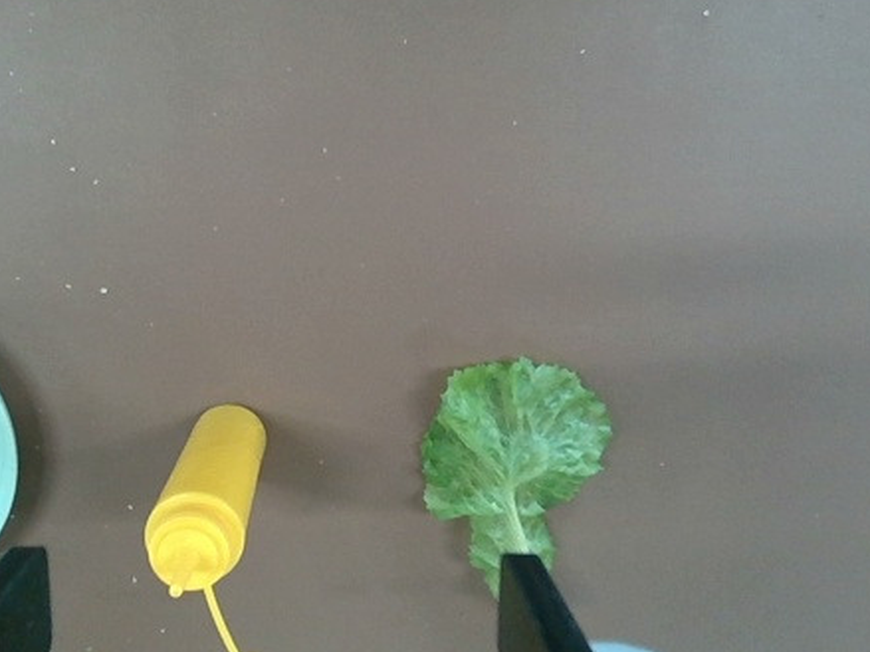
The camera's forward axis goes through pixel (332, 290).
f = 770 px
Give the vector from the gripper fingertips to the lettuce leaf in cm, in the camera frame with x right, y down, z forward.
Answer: (12.5, 2.9, 30.6)
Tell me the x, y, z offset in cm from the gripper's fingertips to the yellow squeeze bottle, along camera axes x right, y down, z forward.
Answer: (-5.1, 4.7, 18.7)
